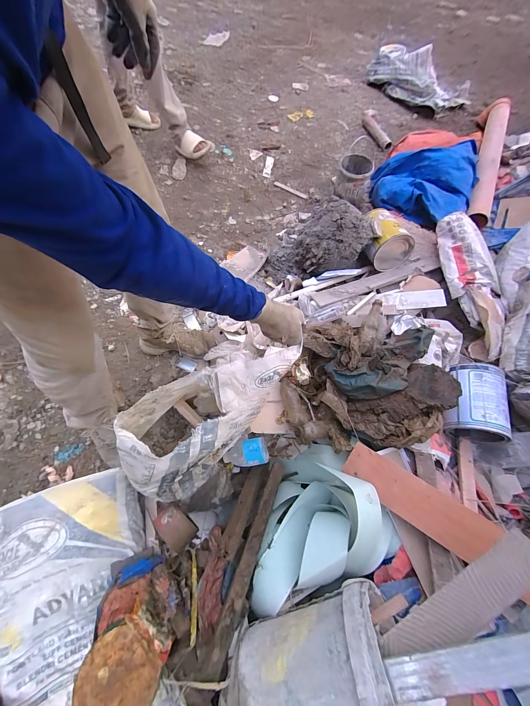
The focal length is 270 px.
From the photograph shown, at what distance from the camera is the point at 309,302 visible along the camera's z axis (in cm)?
106.2

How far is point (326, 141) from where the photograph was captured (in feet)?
5.63

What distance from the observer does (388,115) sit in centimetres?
191.0

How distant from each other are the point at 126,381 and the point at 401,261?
1.21m

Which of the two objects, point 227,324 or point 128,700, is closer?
point 128,700

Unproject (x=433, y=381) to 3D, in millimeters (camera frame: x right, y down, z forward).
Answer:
(480, 82, 758)

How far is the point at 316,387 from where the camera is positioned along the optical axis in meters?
0.94

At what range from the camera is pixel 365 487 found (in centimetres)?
65.8

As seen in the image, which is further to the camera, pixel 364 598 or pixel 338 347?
pixel 338 347

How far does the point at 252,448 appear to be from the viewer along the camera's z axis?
0.77 metres

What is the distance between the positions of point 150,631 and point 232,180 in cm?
185.8

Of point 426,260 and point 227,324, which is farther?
point 426,260

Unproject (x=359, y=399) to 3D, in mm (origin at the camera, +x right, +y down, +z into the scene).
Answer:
(299, 148, 845)

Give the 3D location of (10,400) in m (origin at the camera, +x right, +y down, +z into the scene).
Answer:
(-0.929, 0.173, 0.971)

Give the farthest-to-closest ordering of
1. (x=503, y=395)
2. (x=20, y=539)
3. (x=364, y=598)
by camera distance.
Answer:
(x=503, y=395) → (x=20, y=539) → (x=364, y=598)

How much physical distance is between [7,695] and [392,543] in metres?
0.95

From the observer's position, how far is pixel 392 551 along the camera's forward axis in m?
0.68

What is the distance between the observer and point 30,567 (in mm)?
645

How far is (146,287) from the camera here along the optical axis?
34.2 centimetres

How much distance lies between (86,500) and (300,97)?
2593mm

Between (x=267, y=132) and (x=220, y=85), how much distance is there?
576mm

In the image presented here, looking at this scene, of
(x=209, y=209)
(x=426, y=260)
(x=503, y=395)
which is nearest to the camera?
(x=503, y=395)

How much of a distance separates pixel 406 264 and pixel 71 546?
4.849ft
